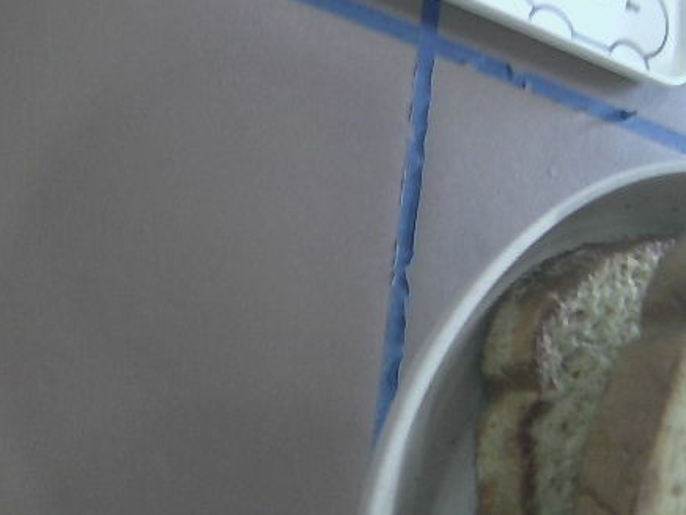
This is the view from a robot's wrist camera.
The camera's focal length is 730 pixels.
> Estimate depth: the surface at (121, 100). Give it in inches. Spell it out.
Ten inches
> What depth does the camera see the surface at (597, 90) at? Give it in inches. Spell it out.
Fifteen inches
> The surface at (667, 41) or the surface at (408, 77): which one is farther away from the camera?
The surface at (667, 41)
> From the camera, how far is the surface at (16, 372)? Give it in inches. Spell it out.
Nine inches
> Estimate the camera's range to the surface at (649, 88). Give it in inches. Spell it out.
Sixteen inches
> Depth to the surface at (658, 268), please. Give it in inches. Spell it out.
Seven inches
